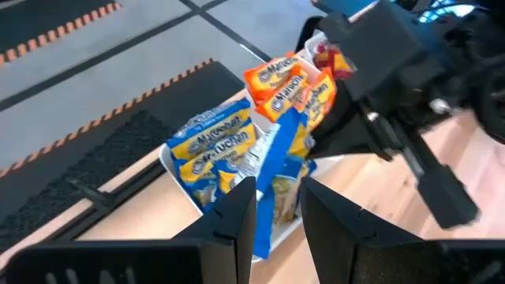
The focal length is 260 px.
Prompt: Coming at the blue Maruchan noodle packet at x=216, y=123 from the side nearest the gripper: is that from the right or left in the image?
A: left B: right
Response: B

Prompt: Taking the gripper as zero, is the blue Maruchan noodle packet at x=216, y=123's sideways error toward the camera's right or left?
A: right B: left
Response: B

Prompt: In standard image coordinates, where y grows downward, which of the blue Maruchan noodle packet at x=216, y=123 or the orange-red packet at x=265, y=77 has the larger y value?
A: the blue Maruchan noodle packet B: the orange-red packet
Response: A

